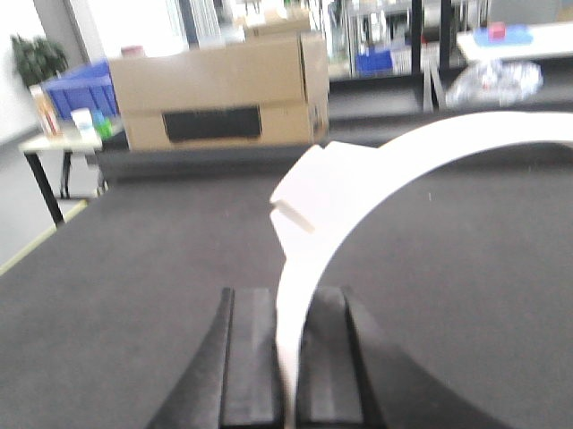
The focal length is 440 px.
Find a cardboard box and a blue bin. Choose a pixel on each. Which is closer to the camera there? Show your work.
Cardboard box: pixel (257, 91), depth ≈ 95.1 cm
Blue bin: pixel (84, 87), depth ≈ 161.5 cm
Depths: 95.1 < 161.5
Answer: cardboard box
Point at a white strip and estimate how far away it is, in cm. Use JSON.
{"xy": [335, 185], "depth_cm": 11.2}
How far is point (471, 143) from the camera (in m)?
0.100
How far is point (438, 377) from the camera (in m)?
0.478
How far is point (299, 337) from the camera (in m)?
0.090
